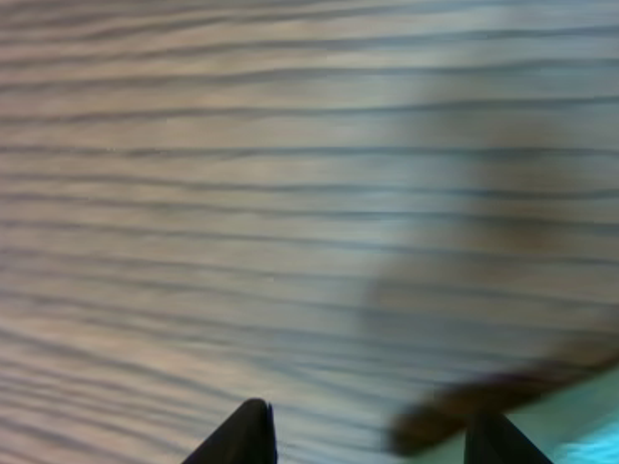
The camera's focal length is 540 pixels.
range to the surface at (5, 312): 0.178 m
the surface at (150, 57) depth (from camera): 0.151 m
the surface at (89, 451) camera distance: 0.178 m
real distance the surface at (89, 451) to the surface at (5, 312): 0.050 m
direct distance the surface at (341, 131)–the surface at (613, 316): 0.081 m
